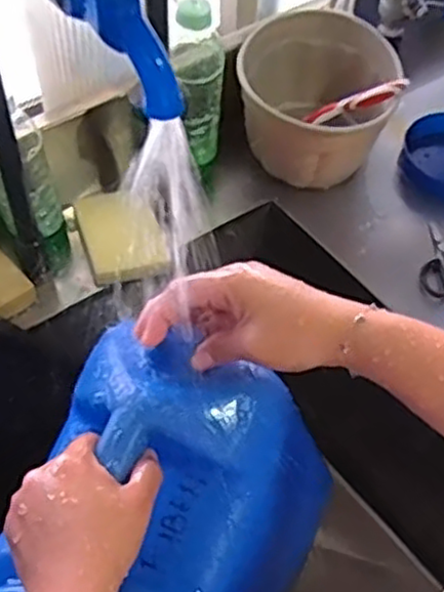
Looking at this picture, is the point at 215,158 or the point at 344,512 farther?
the point at 344,512

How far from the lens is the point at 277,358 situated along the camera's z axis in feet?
1.45

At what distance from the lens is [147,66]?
372 mm

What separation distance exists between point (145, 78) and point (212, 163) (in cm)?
45.0

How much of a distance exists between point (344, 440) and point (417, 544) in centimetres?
16.9

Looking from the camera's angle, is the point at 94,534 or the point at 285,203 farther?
the point at 285,203

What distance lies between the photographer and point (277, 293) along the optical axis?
441 millimetres

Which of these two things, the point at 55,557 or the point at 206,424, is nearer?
the point at 55,557

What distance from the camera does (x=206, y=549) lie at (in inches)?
18.83

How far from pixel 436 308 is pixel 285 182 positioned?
0.23 meters

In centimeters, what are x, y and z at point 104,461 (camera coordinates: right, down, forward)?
(-7.5, 10.5, 44.9)

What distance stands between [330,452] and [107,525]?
613 mm

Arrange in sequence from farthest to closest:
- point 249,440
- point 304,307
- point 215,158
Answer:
point 215,158 → point 249,440 → point 304,307

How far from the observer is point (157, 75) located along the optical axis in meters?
0.37

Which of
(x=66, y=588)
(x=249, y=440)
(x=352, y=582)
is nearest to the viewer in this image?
(x=66, y=588)

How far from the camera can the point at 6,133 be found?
612 millimetres

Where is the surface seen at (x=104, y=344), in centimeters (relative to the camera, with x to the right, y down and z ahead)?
(-8.6, 3.6, 52.7)

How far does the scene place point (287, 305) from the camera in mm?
439

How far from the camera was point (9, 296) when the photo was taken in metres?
0.68

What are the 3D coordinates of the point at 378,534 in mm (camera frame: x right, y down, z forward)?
(212, 320, 924)

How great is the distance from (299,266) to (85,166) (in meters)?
0.26

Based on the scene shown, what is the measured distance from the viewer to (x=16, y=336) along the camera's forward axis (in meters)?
0.67

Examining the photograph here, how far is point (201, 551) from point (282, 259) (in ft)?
1.30
